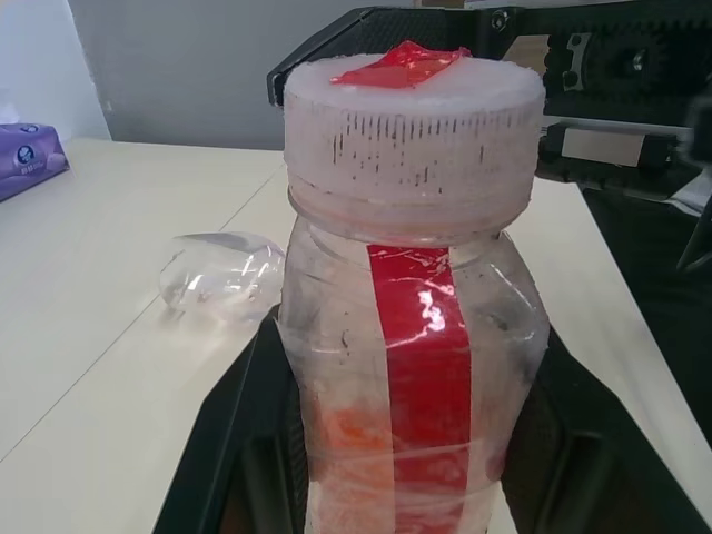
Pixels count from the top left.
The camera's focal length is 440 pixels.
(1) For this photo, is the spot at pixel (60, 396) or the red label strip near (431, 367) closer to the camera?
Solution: Of the spot at pixel (60, 396) and the red label strip near (431, 367), the one in front from the camera's view is the red label strip near (431, 367).
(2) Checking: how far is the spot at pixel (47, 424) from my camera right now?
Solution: In this image, the depth of the spot at pixel (47, 424) is roughly 25.3 centimeters.
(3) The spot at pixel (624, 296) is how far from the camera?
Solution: The distance from the camera to the spot at pixel (624, 296) is 34.0 centimeters.
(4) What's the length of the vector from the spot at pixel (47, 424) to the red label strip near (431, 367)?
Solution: The real-world distance between the spot at pixel (47, 424) and the red label strip near (431, 367) is approximately 28.3 centimeters.
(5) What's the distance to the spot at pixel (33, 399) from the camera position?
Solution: The camera is separated from the spot at pixel (33, 399) by 26.9 centimeters.
